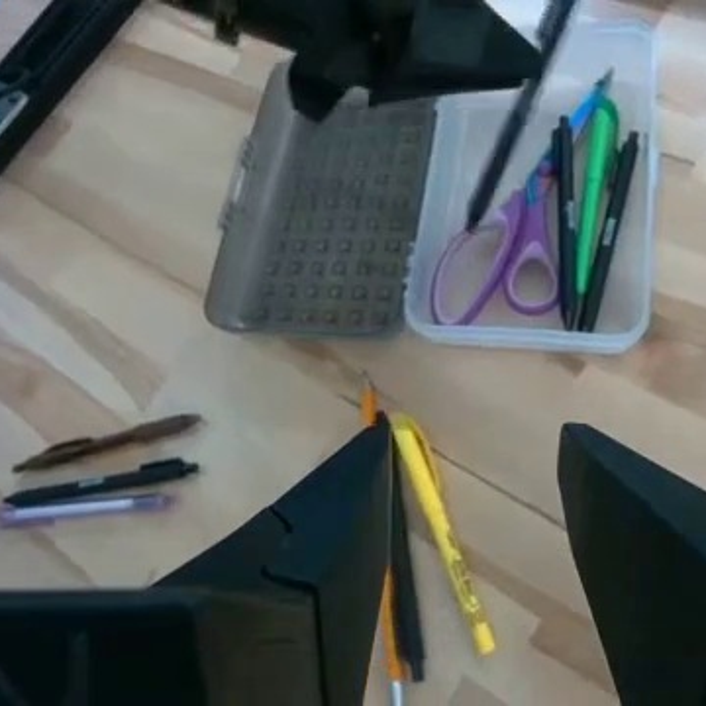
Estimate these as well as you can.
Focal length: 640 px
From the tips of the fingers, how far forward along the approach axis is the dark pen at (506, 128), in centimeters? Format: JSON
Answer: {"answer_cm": 36.2}
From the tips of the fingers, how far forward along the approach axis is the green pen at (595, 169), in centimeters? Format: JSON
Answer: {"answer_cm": 30.9}
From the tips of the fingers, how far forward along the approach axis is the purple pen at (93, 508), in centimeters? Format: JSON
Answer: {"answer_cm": 24.8}
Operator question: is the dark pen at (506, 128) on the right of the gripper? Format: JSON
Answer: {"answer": true}
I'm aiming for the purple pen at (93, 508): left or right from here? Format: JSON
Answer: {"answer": "left"}
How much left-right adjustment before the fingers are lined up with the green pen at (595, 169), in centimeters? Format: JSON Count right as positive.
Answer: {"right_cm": 9.0}
